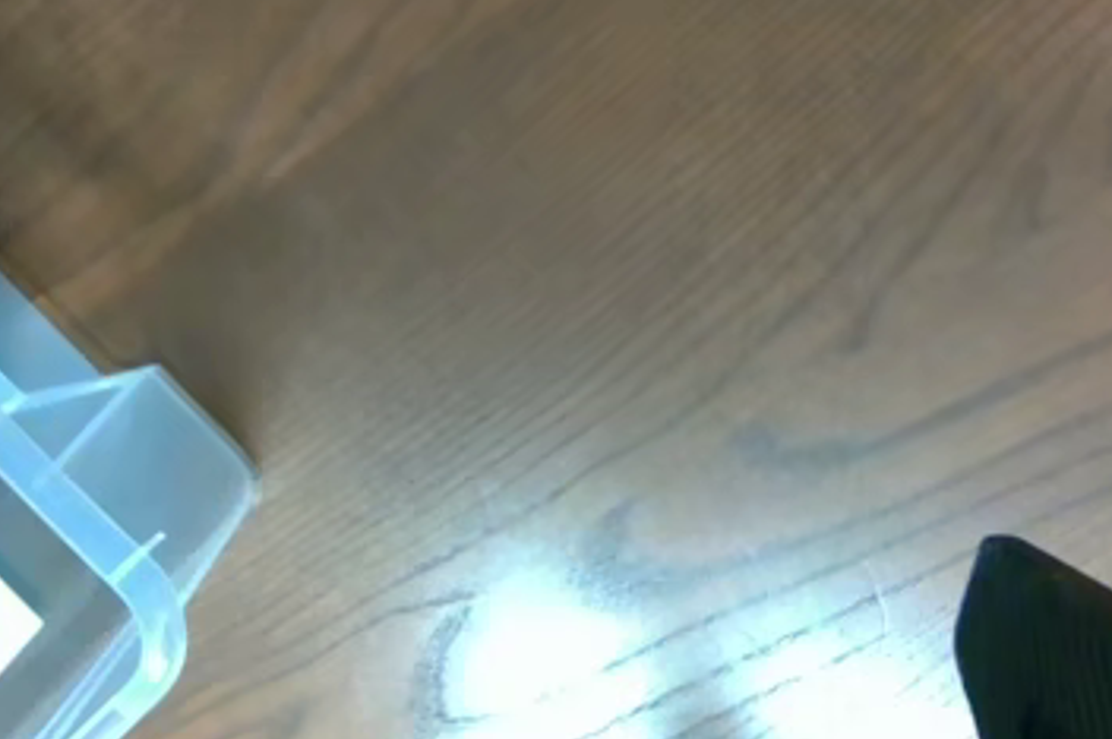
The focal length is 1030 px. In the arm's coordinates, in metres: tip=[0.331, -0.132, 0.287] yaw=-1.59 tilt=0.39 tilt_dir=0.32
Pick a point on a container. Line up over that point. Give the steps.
Container: pixel (96, 481)
Going straight down, the gripper lands at: (566, 284)
Error right in the image ≈ -0.142 m
Error up in the image ≈ -0.056 m
Image right, in the arm's axes = (cos(yaw), sin(yaw)) = (cos(-1.59), sin(-1.59)) = (-0.019, -1.000)
Image up, in the arm's axes = (-sin(yaw), cos(yaw)) = (1.000, -0.019)
Move = error right · image right + error up · image up = -0.142 · (-0.019, -1.000) + (-0.056) · (1.000, -0.019) = (-0.053, 0.143) m
Target = tip + move = (0.331, -0.132) + (-0.053, 0.143) = (0.278, 0.011) m
Length of the move = √((-0.053)² + 0.143²) = 0.153 m
Lined up already (within 0.02 m)? 0.153 ≥ 0.02, so no
